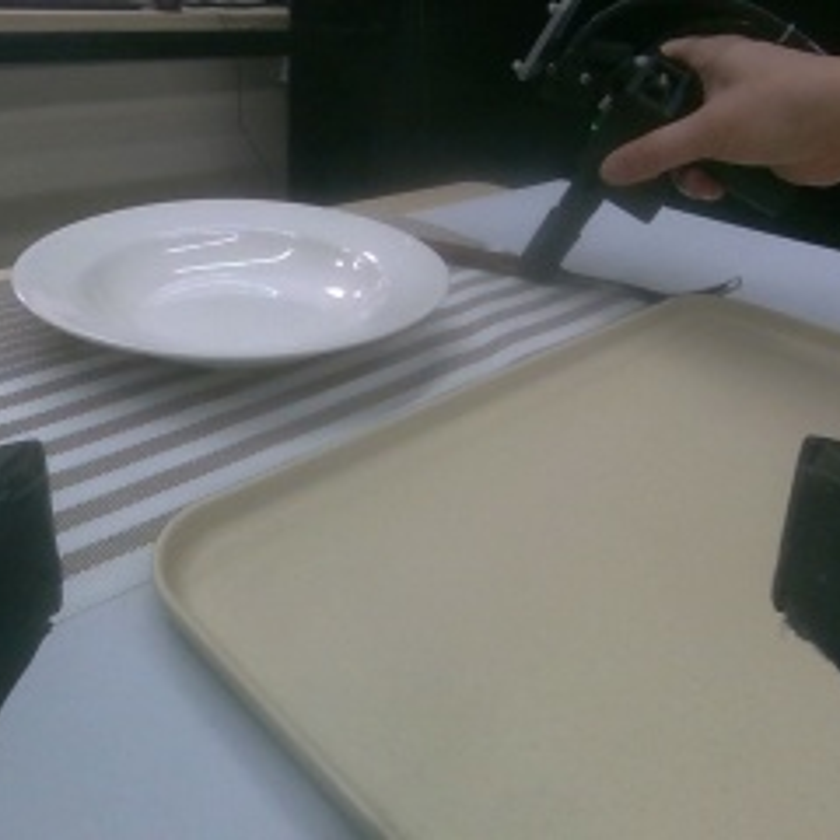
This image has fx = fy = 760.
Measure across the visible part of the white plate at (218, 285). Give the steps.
True size ≈ 20.4 cm
Edges: (15, 283), (446, 283)
Apparent size = 446 - 15 = 431 px
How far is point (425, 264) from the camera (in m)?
0.400
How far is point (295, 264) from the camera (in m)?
0.443
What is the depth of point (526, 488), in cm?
28.4
